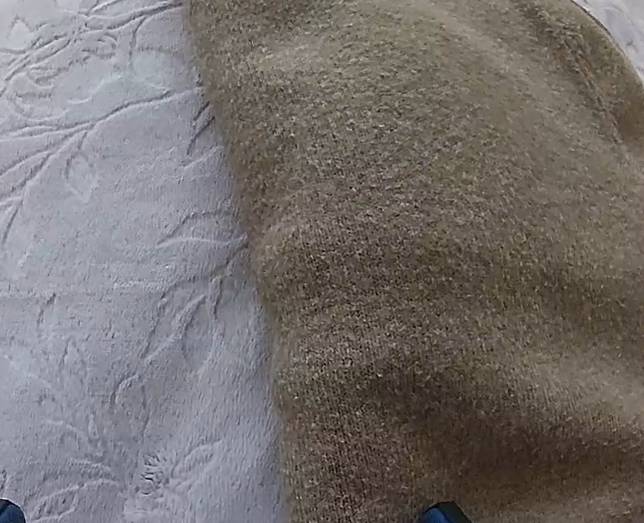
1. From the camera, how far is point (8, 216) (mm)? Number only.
143
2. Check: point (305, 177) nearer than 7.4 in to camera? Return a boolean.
True
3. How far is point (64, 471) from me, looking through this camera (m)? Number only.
0.119
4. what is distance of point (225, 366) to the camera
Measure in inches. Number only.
5.5
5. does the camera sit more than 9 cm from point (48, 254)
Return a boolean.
True
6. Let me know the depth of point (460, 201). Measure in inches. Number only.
5.7
